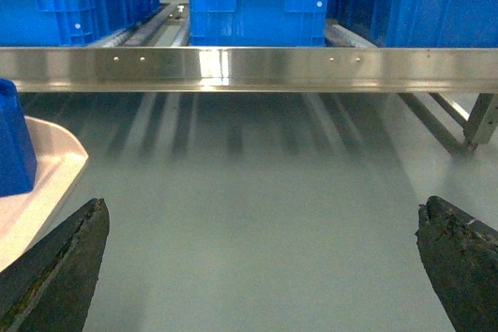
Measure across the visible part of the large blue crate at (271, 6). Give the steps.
Actual size: about 29.8 cm
Opposite edges: (189, 5), (325, 7)
Size in pixels = sqrt((325 - 189)^2 + (7 - 5)^2) = 136 px
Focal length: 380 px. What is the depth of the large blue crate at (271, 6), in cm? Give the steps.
Depth = focal length * actual size / size in pixels = 380 * 29.8 / 136 = 83.3 cm
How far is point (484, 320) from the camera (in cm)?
7.8
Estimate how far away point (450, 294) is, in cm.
8.7
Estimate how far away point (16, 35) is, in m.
0.890
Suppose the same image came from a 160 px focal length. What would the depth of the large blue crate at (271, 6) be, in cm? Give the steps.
Depth = focal length * actual size / size in pixels = 160 * 29.8 / 136 = 35.1 cm
